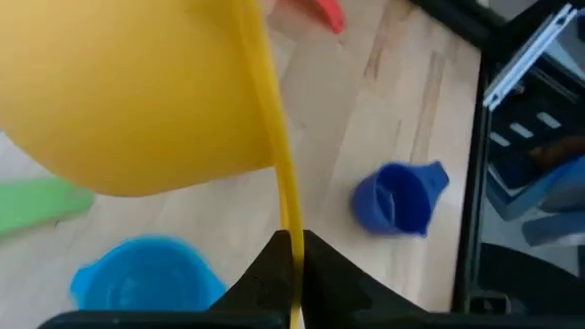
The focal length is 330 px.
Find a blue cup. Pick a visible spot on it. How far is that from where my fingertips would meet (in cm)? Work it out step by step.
Where the fingertips would meet: pixel (292, 243), depth: about 11.0 cm
Blue cup: pixel (397, 193), depth: about 36.2 cm
Forward = object depth - fingertip depth = 36.2 - 11.0 = 25.2 cm
Right of the fingertips: about 14.0 cm
Down from the fingertips: about -1.0 cm
Straight-line distance = sqrt(forward^2 + right^2 + down^2) = sqrt(25.2^2 + 14.0^2 + (-1.0)^2) = 28.8 cm
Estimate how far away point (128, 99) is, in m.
0.083
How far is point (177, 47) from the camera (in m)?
0.073
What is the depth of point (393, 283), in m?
0.353
